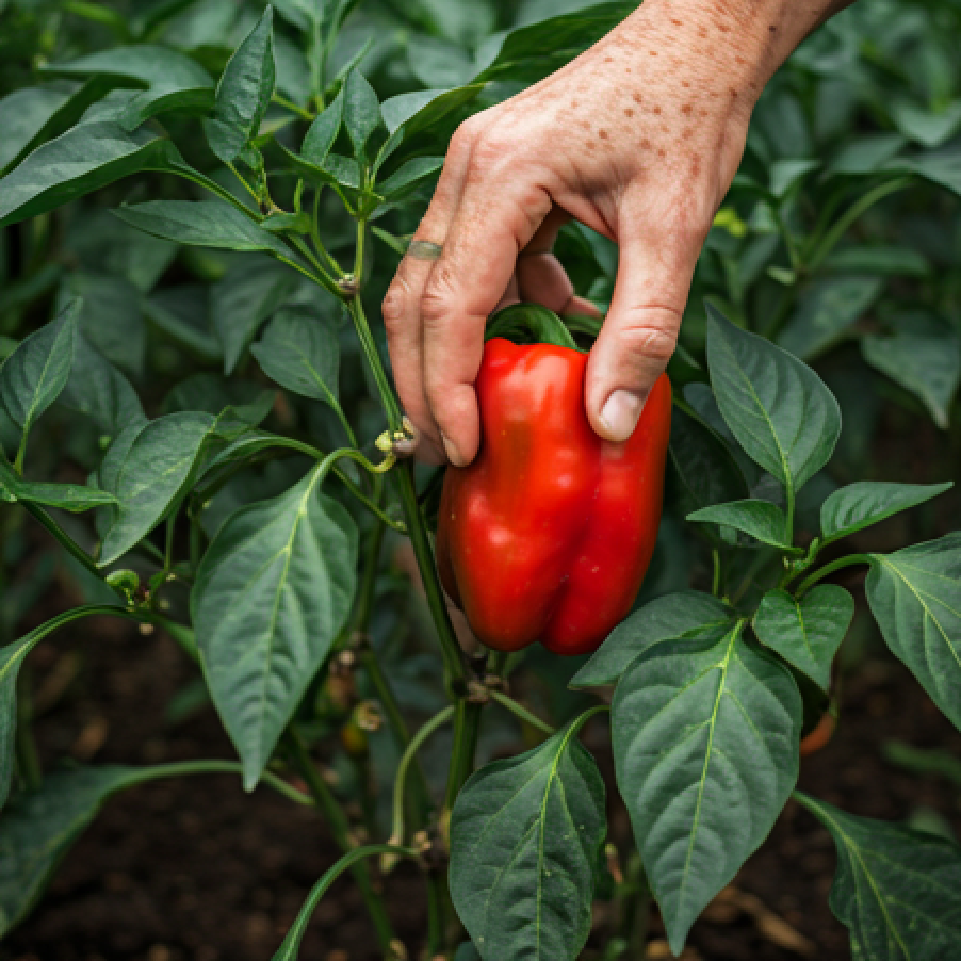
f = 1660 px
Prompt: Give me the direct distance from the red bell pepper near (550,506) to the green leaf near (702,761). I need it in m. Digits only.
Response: 0.108

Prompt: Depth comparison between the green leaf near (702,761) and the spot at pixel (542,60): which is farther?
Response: spot at pixel (542,60)

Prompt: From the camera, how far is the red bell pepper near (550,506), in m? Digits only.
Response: 0.547

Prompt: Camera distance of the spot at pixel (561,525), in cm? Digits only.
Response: 55.2

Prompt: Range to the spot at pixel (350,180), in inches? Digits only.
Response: 20.7

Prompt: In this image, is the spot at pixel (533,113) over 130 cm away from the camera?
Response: No.

